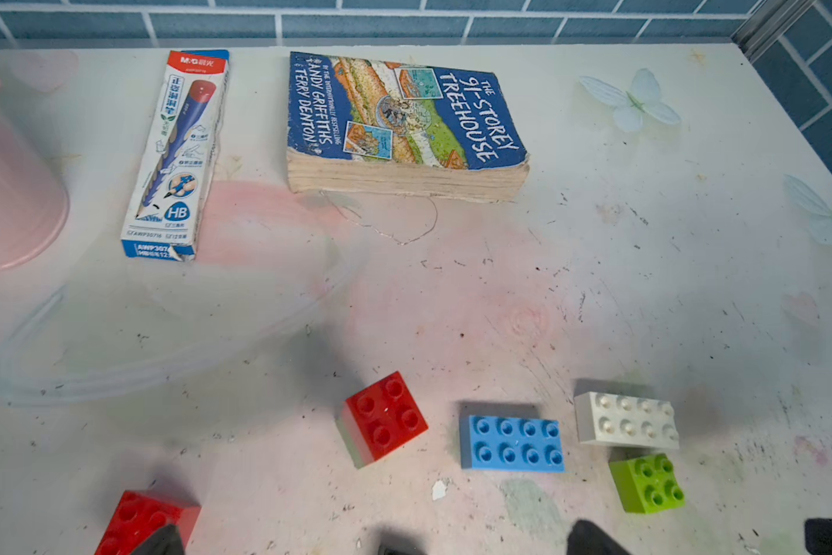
In the image, which direction should the small green brick at (651, 493) be nudged to increase its distance from the book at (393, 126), right or left?
A: left
B: right
B: right
A curtain is lowered over the photo from its top edge. Which of the small green brick at (651, 493) or the book gets covered first?
A: the small green brick
B: the book
B: the book
If the picture were rotated 270 degrees clockwise, would the book appear above or below the small green brick at (651, 493)?
A: below
B: above
A: below
Which would need a bigger patch of clear table to be put down, the book or the small green brick at (651, 493)?
A: the small green brick
B: the book
B: the book
Would the gripper need to open wider for the book than for the small green brick at (651, 493)?
A: no
B: yes
B: yes
